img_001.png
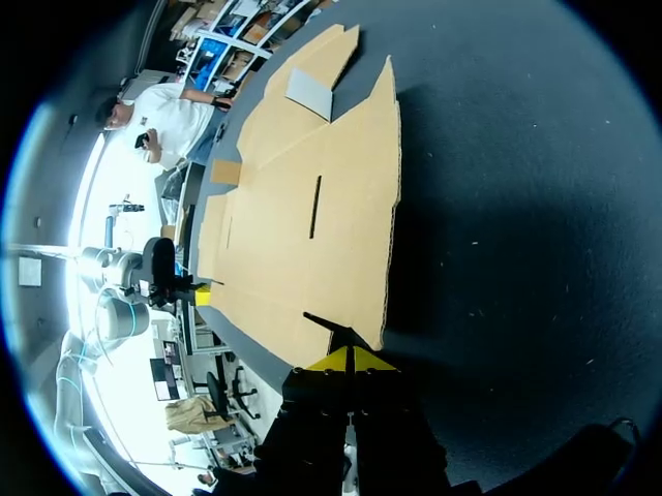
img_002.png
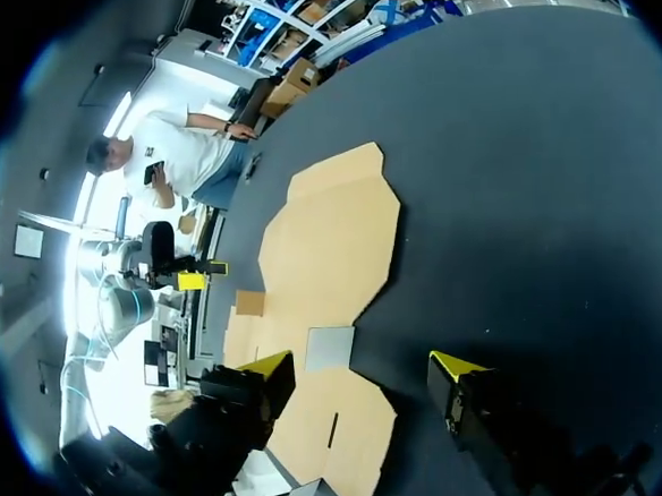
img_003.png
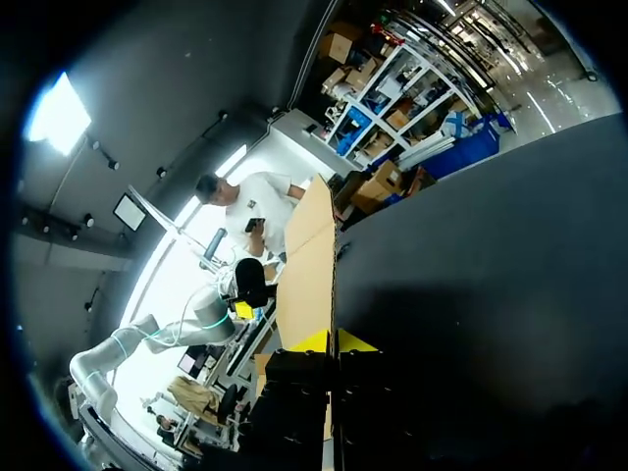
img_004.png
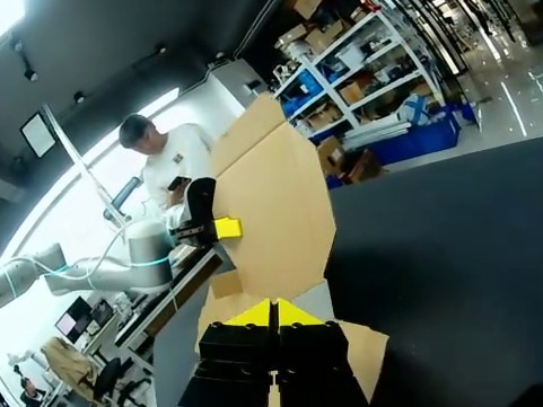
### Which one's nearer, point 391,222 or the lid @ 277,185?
the lid @ 277,185

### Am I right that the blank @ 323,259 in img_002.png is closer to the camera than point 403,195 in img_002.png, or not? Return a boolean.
false

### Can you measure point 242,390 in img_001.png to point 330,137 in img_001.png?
305.5 centimetres

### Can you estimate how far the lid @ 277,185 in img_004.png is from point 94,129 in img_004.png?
343.6 centimetres

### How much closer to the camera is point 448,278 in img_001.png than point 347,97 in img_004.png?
249.2 centimetres

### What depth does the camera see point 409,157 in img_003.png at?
231.2 centimetres

